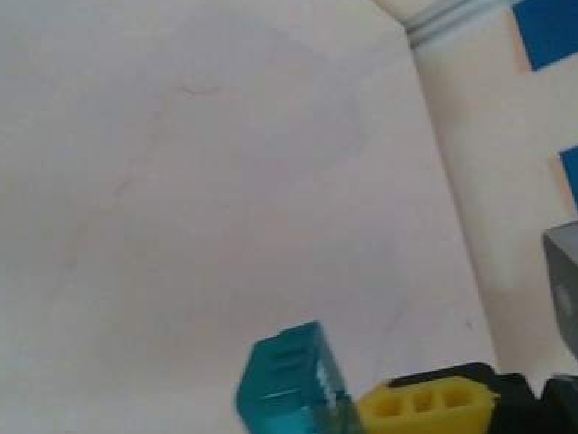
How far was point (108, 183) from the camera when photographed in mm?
312

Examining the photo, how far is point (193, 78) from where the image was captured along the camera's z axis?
0.403 meters

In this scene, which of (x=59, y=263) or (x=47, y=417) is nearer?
(x=47, y=417)

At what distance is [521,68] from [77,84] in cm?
63.0

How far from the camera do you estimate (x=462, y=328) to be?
0.631 m

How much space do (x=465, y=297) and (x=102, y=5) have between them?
492 mm

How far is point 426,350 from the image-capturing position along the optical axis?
544mm

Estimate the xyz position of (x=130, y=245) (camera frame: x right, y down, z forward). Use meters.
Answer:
(-0.085, 0.016, 0.309)

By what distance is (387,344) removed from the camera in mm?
488

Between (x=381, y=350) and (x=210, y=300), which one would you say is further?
(x=381, y=350)

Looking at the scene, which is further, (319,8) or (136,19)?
(319,8)

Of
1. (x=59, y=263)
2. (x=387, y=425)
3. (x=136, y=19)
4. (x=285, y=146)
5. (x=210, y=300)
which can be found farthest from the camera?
(x=285, y=146)

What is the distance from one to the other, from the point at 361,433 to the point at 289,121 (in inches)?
13.25

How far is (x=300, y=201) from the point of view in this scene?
456 millimetres

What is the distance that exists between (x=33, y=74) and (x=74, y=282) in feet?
0.359

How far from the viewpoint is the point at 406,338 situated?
520 millimetres

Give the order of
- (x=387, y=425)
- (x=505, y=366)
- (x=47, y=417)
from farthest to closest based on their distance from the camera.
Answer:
(x=505, y=366) → (x=47, y=417) → (x=387, y=425)

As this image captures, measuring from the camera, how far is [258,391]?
15.0 centimetres

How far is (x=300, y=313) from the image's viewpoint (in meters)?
0.406

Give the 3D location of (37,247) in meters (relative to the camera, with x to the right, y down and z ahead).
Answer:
(-0.116, 0.014, 0.266)

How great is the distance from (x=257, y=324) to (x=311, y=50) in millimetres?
299

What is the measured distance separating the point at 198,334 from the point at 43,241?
10.0 cm

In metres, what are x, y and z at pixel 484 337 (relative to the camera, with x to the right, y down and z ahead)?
(0.231, 0.143, 0.675)
